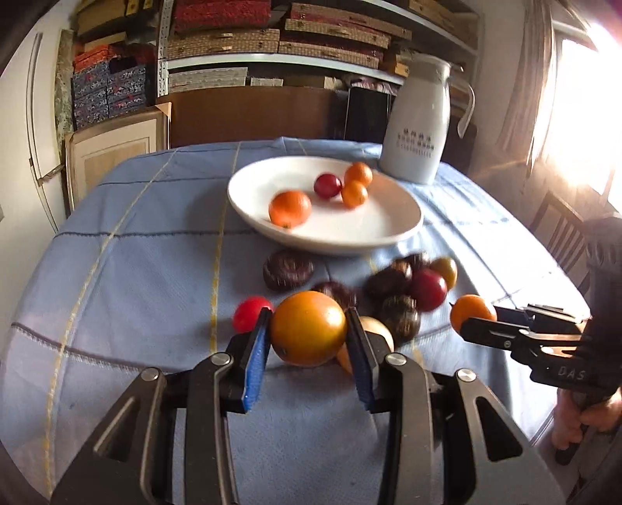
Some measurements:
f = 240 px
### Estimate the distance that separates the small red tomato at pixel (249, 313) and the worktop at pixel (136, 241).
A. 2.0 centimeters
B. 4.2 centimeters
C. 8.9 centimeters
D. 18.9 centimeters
D.

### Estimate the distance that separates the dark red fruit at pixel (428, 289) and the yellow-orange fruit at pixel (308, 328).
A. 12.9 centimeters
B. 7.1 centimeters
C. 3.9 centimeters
A.

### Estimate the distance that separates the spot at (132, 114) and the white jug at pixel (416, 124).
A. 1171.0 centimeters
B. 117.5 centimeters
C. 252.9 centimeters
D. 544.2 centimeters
B.

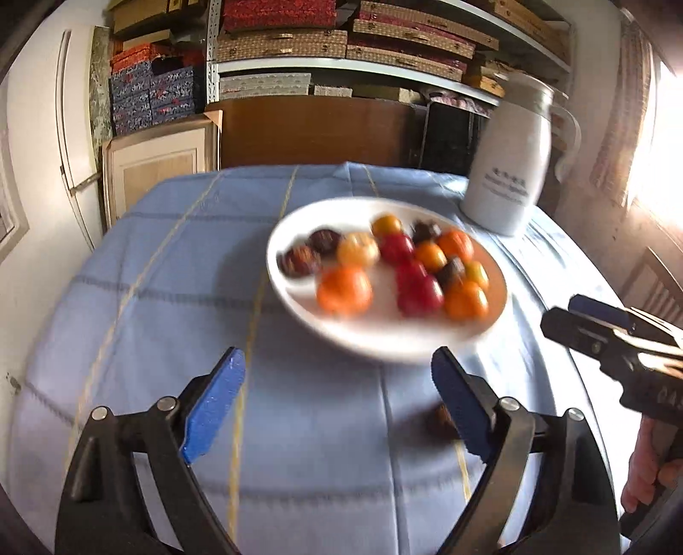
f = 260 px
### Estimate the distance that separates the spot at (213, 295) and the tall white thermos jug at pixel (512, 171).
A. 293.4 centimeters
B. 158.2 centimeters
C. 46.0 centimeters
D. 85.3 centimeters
C.

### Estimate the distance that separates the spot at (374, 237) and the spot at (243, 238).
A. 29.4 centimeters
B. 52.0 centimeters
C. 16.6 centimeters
C.

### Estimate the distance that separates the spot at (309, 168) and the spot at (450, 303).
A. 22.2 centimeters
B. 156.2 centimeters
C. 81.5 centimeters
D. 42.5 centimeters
D.

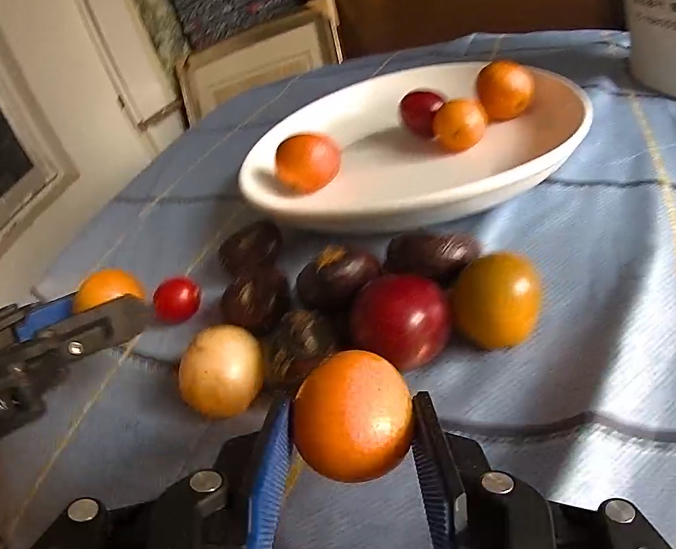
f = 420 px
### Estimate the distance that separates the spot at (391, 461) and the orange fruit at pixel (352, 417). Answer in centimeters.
1.6 centimeters.

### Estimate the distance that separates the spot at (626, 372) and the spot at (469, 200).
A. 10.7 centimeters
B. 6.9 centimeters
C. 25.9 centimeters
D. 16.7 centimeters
A.

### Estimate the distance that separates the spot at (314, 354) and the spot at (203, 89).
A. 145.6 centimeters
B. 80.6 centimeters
A.

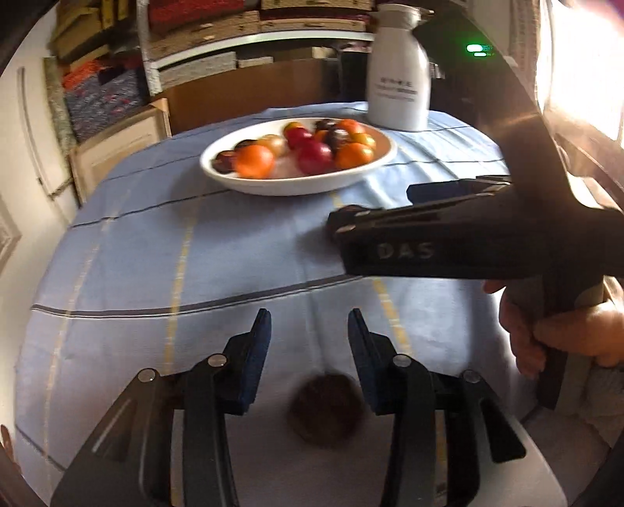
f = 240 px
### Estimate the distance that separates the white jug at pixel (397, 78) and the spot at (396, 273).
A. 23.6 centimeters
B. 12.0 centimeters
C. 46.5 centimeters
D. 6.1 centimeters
C.

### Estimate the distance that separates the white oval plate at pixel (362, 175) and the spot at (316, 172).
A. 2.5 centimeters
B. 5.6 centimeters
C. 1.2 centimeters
B.

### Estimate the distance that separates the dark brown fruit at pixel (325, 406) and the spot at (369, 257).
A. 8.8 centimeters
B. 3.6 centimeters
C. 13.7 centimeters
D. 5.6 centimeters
A.

